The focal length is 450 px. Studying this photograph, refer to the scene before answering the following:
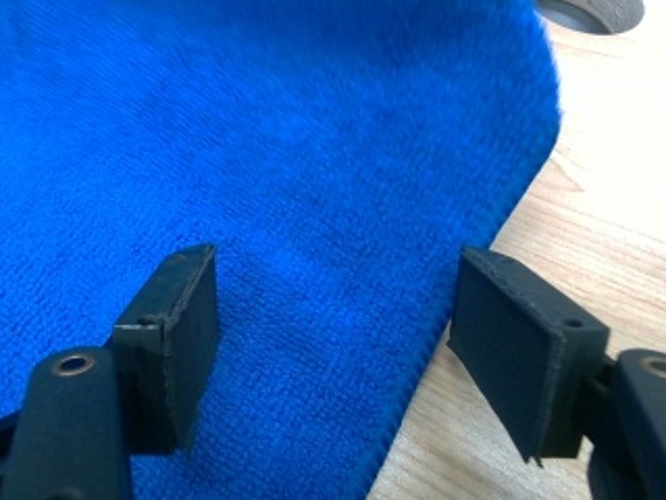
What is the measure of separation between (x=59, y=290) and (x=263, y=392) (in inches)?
1.87

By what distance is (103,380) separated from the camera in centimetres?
5.8

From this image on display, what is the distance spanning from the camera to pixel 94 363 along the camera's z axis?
0.061 metres

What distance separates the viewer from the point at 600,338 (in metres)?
0.069

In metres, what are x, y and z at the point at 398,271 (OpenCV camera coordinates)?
(0.014, 0.005, 0.098)

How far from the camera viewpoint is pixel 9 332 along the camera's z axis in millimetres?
84

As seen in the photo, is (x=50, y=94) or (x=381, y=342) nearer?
(x=381, y=342)

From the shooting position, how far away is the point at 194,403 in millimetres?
74

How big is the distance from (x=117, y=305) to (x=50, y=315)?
13mm

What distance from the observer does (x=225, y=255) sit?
0.097 metres

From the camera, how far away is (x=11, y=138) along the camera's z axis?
0.365 ft

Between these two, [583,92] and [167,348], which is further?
[583,92]

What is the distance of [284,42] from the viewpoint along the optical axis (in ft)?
0.438

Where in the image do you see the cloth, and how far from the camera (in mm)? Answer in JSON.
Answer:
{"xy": [171, 126], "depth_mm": 119}

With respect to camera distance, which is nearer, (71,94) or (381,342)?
(381,342)

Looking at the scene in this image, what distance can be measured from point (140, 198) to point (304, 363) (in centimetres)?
5.4

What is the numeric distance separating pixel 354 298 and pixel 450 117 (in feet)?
0.192

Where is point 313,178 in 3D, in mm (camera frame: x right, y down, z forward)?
(-5, -18, 111)
